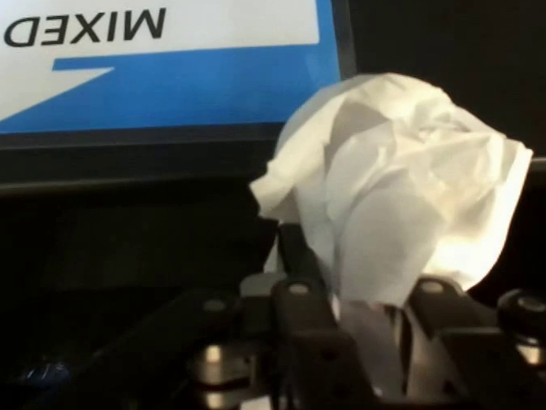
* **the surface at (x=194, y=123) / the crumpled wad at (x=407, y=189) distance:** 4.4 inches
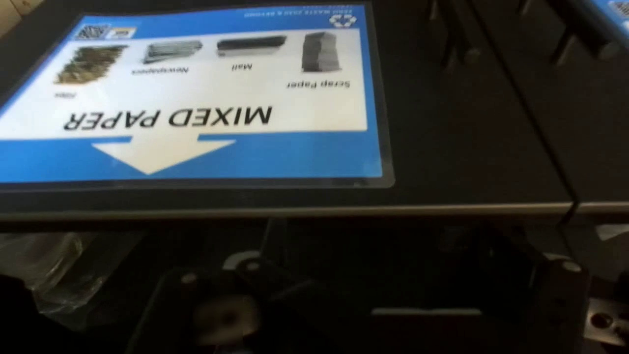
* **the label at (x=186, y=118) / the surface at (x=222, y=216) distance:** 3.6 inches
